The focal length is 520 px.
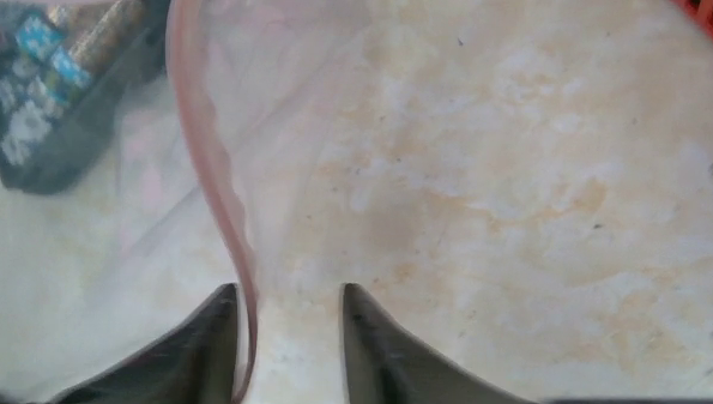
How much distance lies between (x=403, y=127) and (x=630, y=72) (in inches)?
5.16

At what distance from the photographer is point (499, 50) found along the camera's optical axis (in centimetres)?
33.5

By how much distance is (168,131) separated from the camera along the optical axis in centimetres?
41.7

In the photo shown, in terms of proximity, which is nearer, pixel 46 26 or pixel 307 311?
pixel 307 311

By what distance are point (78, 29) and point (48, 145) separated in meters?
0.095

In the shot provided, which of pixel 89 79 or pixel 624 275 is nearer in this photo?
pixel 624 275

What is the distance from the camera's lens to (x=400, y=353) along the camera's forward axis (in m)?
0.094

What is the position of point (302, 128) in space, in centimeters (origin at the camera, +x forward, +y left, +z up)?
(37.4, 4.0, 5.2)

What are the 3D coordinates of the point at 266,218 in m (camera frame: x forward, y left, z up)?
(0.368, 0.065, -0.012)

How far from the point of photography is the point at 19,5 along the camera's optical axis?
419 millimetres

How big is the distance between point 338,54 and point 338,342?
20.0 cm

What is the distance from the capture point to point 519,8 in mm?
336

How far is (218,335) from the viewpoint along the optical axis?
0.100 metres

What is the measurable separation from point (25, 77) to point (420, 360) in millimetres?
449

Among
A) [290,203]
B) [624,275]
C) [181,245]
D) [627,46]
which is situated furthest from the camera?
[181,245]

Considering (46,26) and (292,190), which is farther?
(46,26)

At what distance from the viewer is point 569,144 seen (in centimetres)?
31.0

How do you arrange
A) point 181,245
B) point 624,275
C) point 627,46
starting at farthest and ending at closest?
1. point 181,245
2. point 627,46
3. point 624,275

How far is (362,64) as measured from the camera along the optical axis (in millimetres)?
366

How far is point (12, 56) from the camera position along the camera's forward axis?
417mm

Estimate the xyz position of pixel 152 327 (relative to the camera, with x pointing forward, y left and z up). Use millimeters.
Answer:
(385, 158, -98)

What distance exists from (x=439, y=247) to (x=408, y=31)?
0.148m

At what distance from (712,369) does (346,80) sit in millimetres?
267
